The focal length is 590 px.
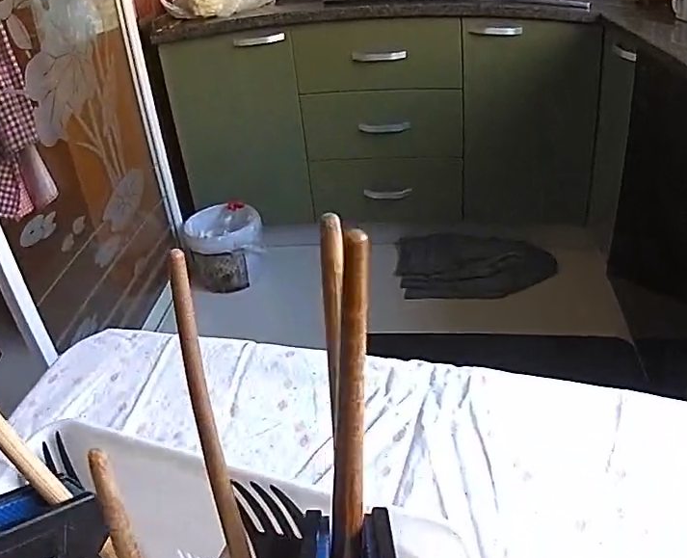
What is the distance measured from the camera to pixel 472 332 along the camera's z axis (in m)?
1.548

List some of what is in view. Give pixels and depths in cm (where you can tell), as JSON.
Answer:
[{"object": "glass sliding door", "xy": [5, 93]}, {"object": "white flowered cloth", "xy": [583, 507], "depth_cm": 30.3}]

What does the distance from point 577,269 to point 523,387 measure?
1.477 metres

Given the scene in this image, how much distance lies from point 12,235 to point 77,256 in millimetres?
257

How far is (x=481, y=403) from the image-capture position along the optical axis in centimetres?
38.1

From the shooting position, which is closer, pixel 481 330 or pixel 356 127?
pixel 481 330

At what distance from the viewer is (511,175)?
1.771 meters

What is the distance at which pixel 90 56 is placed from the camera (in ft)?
4.450

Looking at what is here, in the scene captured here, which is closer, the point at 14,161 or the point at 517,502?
the point at 517,502

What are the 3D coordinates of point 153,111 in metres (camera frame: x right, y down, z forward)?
(-0.562, -0.524, 1.691)

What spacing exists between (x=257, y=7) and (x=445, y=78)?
1.991 feet

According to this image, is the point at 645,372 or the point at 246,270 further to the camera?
the point at 246,270

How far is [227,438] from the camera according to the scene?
37.6cm

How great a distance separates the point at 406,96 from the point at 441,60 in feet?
0.505

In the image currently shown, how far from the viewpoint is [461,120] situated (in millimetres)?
1691

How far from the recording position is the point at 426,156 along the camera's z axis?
177.7cm

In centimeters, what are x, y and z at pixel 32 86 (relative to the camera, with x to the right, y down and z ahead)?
(-66.2, -44.8, 112.3)

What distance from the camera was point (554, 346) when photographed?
4.782 feet
